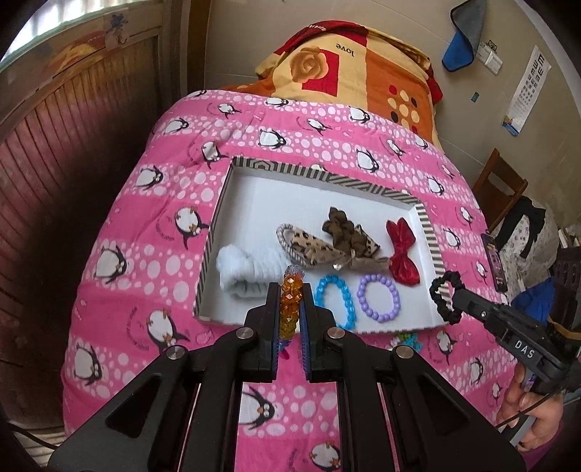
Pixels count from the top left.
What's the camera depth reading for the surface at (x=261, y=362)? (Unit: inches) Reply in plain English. Measured from the camera, the surface at (x=261, y=362) is 2.7 in away.
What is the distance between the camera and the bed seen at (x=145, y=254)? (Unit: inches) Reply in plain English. The bed seen at (x=145, y=254) has a depth from the camera of 9.1 in.
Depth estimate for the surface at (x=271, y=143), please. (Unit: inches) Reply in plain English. Judging by eye, the surface at (x=271, y=143) is 15.0 in from the camera.
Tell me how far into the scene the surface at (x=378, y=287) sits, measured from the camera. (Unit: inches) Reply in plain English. The surface at (x=378, y=287) appears at a camera distance of 11.0 in.
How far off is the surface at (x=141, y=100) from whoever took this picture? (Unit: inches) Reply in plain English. Judging by eye, the surface at (x=141, y=100) is 15.4 in from the camera.
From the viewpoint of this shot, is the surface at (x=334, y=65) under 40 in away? Yes.
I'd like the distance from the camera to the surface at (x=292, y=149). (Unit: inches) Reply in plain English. From where the picture was taken, the surface at (x=292, y=149) is about 15.1 in away.
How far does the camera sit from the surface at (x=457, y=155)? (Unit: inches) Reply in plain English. The surface at (x=457, y=155) lies at roughly 30.7 in from the camera.
